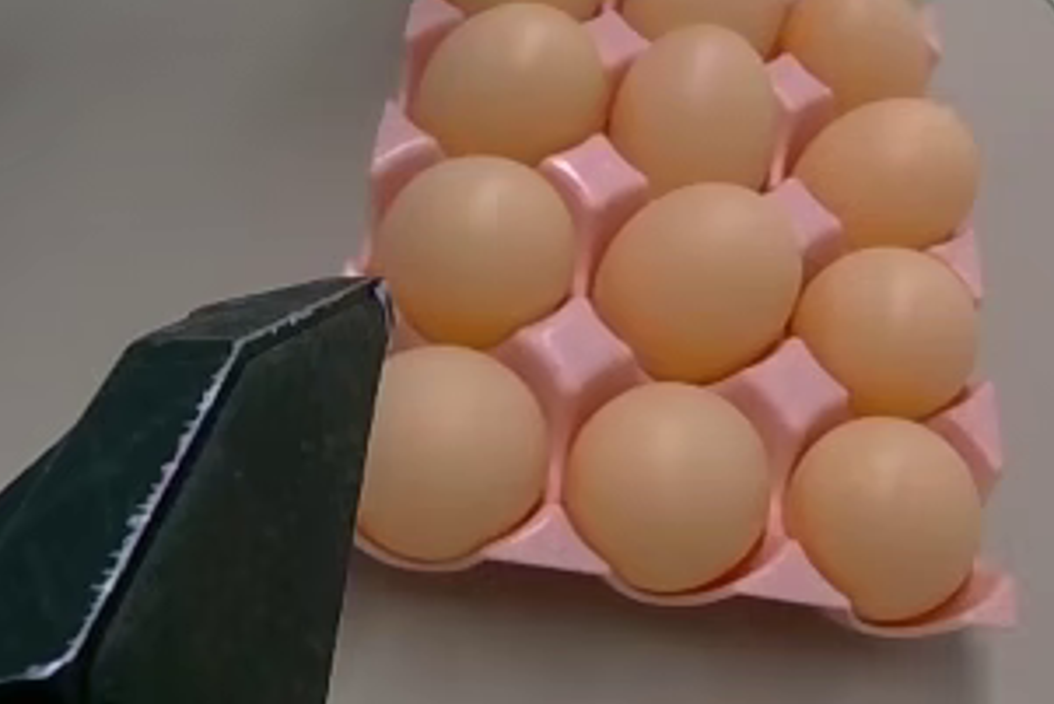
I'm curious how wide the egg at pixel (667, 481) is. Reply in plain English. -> Just about 3.7 centimeters.
